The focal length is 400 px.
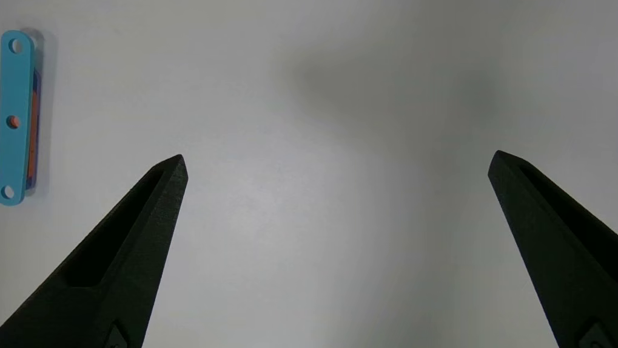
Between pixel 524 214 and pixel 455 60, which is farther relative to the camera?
pixel 455 60

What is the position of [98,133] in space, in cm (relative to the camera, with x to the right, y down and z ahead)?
(-14.8, -2.9, 27.8)

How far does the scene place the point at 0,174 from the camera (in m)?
0.274

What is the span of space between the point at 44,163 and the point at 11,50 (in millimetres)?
78

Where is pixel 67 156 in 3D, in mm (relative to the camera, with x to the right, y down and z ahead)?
(-173, -13, 282)

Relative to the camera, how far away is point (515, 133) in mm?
267

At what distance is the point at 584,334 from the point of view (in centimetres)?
8.3

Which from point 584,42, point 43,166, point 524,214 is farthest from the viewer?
point 43,166

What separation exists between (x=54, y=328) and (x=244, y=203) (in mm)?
215

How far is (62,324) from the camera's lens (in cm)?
6.8

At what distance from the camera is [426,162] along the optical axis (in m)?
0.272

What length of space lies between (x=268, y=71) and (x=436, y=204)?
0.148 m

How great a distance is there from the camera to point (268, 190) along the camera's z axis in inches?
11.01

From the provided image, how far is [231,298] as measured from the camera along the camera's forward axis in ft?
0.967

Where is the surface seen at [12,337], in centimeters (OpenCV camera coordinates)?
(-5.0, 2.8, 6.5)

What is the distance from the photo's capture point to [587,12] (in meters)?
0.253

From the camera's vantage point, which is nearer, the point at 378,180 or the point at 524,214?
the point at 524,214

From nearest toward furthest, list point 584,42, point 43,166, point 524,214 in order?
point 524,214 → point 584,42 → point 43,166

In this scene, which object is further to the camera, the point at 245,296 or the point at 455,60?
the point at 245,296

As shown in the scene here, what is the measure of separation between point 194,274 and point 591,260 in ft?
0.859

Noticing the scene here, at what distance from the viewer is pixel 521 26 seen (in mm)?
256

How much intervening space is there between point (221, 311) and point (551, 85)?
28.1 cm

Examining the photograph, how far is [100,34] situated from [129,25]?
0.84 inches
